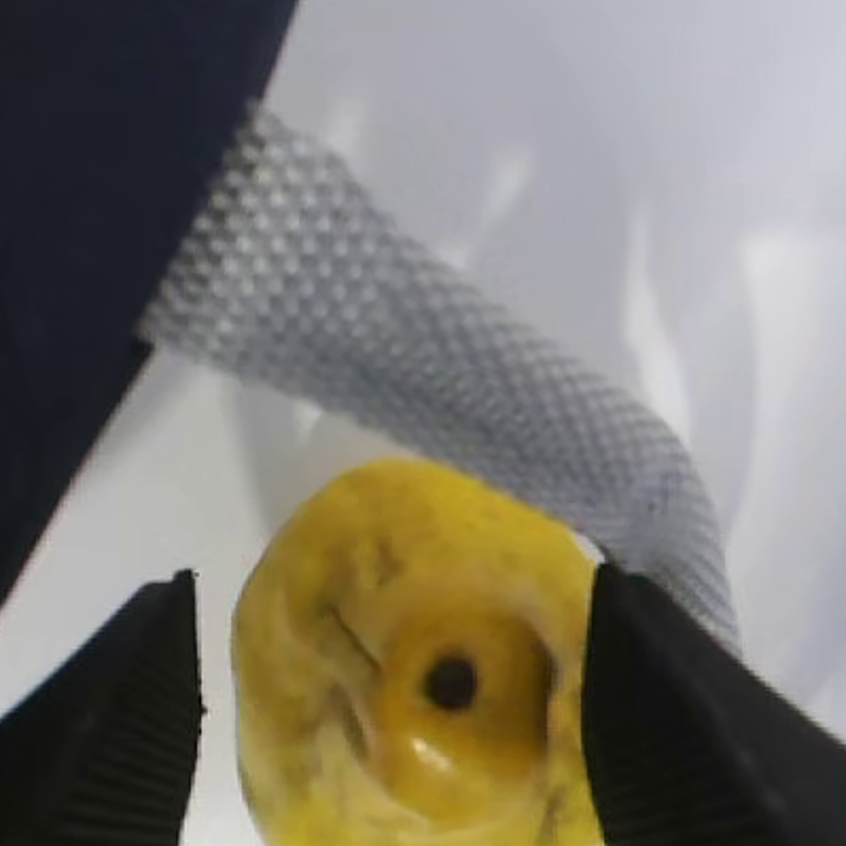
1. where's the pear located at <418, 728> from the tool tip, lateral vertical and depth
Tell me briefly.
0.1 in to the right, 0.4 in down and 0.1 in back to get there.
